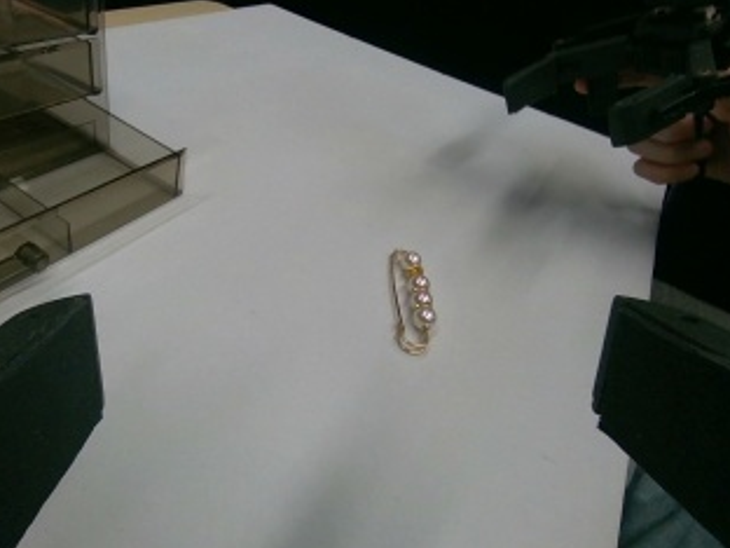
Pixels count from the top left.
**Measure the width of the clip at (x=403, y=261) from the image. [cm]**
1.9 centimeters.

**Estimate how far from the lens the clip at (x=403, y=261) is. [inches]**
11.1 inches.

